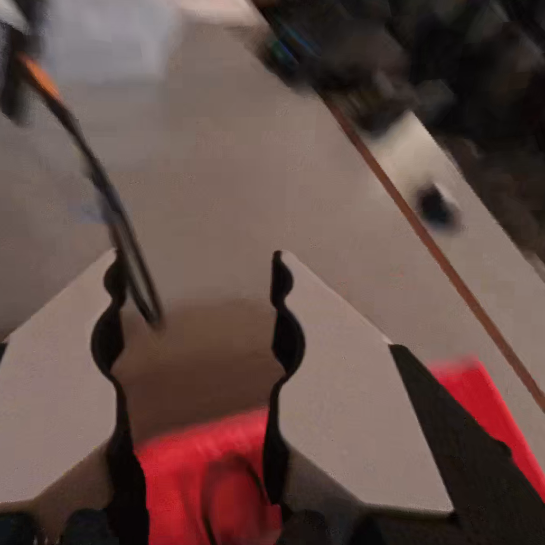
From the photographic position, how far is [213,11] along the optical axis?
2.011 feet

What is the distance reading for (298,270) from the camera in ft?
0.41

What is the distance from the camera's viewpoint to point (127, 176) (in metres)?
0.41

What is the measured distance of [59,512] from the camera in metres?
0.06

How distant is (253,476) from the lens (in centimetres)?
32.9

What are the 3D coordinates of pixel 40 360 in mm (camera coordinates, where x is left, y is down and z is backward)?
(49, 19, -80)

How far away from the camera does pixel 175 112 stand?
487 mm

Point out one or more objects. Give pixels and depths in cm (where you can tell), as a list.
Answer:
- hub (17,69): 19.1 cm
- thin dark cable (99,179)

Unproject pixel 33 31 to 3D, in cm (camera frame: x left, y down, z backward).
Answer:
(11.0, -10.9, -18.2)

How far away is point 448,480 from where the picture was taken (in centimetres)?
7.0

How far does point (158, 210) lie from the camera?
410 mm
